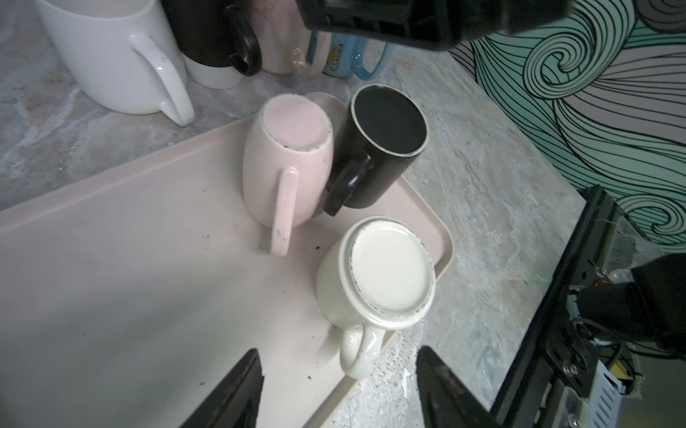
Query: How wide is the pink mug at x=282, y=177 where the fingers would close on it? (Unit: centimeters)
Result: Probably around 6.8 centimeters.
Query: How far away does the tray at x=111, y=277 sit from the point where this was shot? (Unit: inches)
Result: Its depth is about 7.5 inches.
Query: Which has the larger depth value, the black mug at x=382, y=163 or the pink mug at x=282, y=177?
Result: My answer is the black mug.
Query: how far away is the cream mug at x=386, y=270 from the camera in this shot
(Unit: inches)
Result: The depth is 7.0 inches.
